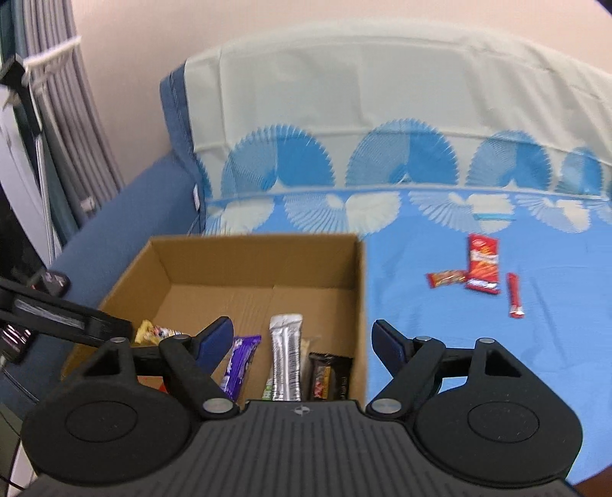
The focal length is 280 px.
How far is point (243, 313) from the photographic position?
428 millimetres

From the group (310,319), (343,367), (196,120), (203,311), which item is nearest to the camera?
(343,367)

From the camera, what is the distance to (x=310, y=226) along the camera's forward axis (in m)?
0.630

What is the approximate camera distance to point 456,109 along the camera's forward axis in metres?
0.529

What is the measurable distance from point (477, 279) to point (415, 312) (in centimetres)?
13.9

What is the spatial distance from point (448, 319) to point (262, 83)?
23.78 inches

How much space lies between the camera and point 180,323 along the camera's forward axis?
425 mm

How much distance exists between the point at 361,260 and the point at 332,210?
331mm

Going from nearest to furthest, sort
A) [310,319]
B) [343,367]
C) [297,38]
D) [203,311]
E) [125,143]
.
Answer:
[343,367] < [310,319] < [203,311] < [297,38] < [125,143]

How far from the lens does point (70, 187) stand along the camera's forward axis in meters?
0.650

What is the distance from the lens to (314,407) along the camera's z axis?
57mm

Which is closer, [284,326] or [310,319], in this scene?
[284,326]

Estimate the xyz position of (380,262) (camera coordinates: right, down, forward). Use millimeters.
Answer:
(144, 11, 516)

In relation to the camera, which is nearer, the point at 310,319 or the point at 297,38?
the point at 310,319

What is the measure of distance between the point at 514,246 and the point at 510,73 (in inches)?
16.82

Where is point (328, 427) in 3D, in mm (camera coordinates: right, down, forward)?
(5, 35, 51)

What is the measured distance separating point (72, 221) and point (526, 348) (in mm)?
1183

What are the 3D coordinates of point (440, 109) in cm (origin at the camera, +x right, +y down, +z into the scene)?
(31.2, -33.4, 53.7)

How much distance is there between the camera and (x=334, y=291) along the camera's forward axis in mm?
437

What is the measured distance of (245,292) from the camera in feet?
1.511

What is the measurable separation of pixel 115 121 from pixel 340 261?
0.975 metres

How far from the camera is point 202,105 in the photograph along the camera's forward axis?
0.592 meters
